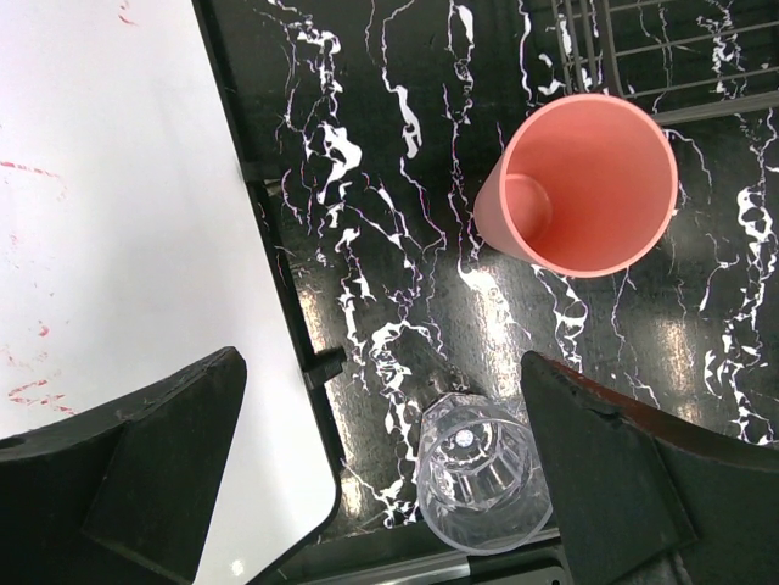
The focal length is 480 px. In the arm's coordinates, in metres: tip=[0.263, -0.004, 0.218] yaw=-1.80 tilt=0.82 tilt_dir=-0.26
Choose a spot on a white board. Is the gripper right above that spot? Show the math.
White board: pixel (136, 271)
Where the gripper would land: (379, 310)
Gap right in the picture ≈ -0.134 m
Gap up in the picture ≈ 0.026 m
Picture right, in the arm's axes = (cos(yaw), sin(yaw)) = (cos(-1.80), sin(-1.80)) = (-0.227, -0.974)
Picture up, in the arm's axes = (-sin(yaw), cos(yaw)) = (0.974, -0.227)
Move = gap right * picture right + gap up * picture up = -0.134 * (-0.227, -0.974) + 0.026 * (0.974, -0.227) = (0.056, 0.125) m
Goal = tip + move = (0.263, -0.004) + (0.056, 0.125) = (0.319, 0.121) m
Distance to move = sqrt(0.056^2 + 0.125^2) = 0.137 m
Lined up (within 0.02 m)? 0.137 >= 0.02, so no
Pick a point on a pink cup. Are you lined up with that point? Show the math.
Pink cup: pixel (577, 200)
Where the gripper would land: (379, 310)
Gap right in the picture ≈ 0.130 m
Gap up in the picture ≈ 0.077 m
Picture right, in the arm's axes = (cos(yaw), sin(yaw)) = (cos(-1.80), sin(-1.80)) = (-0.227, -0.974)
Picture up, in the arm's axes = (-sin(yaw), cos(yaw)) = (0.974, -0.227)
Move = gap right * picture right + gap up * picture up = 0.130 * (-0.227, -0.974) + 0.077 * (0.974, -0.227) = (0.045, -0.144) m
Goal = tip + move = (0.263, -0.004) + (0.045, -0.144) = (0.308, -0.148) m
Distance to move = sqrt(0.045^2 + (-0.144)^2) = 0.151 m
Lined up (within 0.02 m)? 0.151 >= 0.02, so no
